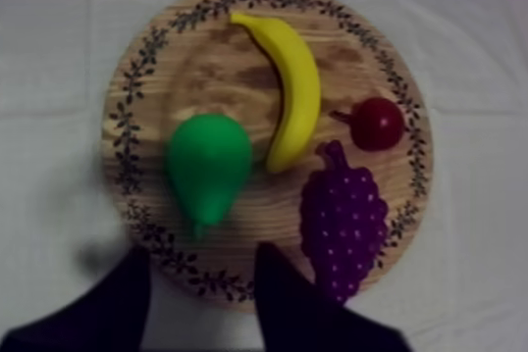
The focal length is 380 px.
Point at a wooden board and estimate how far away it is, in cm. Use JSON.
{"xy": [194, 71], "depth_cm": 31.8}
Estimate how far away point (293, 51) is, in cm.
30.0
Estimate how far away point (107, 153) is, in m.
0.29
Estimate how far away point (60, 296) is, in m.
0.28
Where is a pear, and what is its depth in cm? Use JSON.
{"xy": [210, 149], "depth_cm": 26.2}
